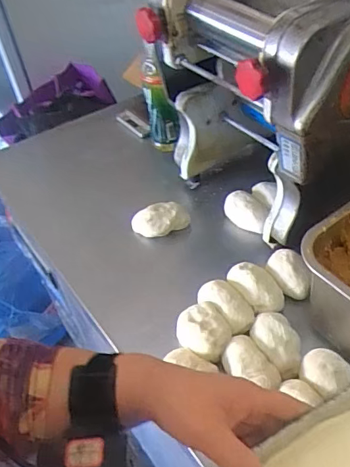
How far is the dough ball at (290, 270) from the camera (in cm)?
67.7
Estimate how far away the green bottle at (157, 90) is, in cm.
86.8
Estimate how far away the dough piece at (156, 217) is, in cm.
76.5
